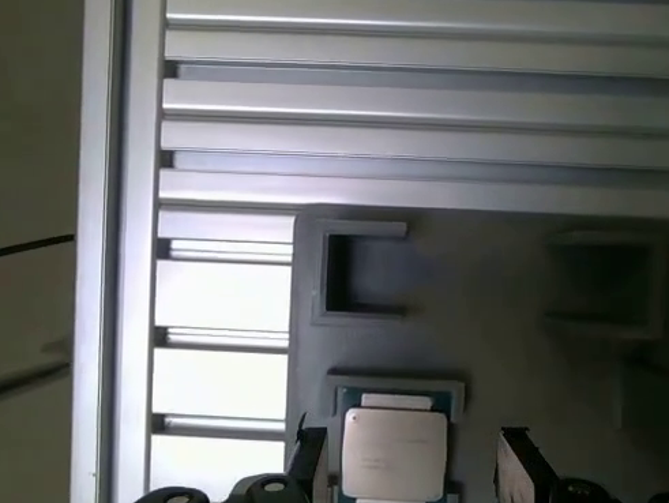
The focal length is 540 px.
**Question:** How far is the spot at pixel (581, 8) to the cpu seen at (397, 454)?
**Answer:** I'd say 205mm.

**Question:** Along the viewing direction, how far away is the cpu seen at (397, 454)?
**Answer:** 212mm.

**Question:** How far does the spot at pixel (337, 239) lie from the point of view of this shot?
**Answer:** The camera is 208mm from the spot at pixel (337, 239).

**Question:** Please determine whether the spot at pixel (435, 383) is closer to the camera than the spot at pixel (6, 207). Write 1 for yes and 0 for no.
**Answer:** 1

**Question:** Check whether the distance from the camera to the spot at pixel (581, 8) is below 170mm. Write 1 for yes and 0 for no.
**Answer:** 0

**Question:** From where this photo was taken, how far away is the spot at pixel (382, 318)?
**Answer:** Approximately 194mm.

**Question:** Can you tell how far the spot at pixel (621, 386) is from the camera?
**Answer:** Estimated at 219mm.

**Question:** The spot at pixel (102, 127) — depth?
**Answer:** It's 249mm away.

